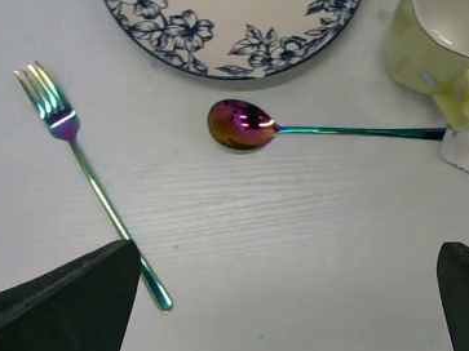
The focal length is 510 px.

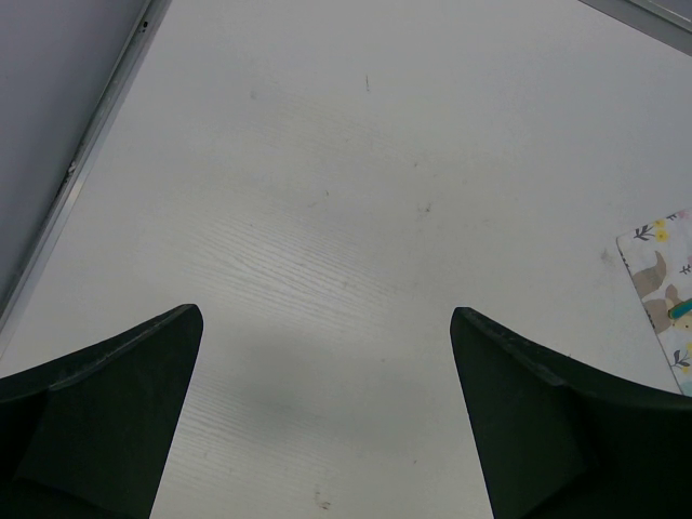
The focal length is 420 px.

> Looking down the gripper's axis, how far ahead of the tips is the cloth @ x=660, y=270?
18.7 cm
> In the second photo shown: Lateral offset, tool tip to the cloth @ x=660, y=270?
33.0 cm to the right
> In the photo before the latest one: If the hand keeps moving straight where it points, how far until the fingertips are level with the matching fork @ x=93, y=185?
16.6 cm
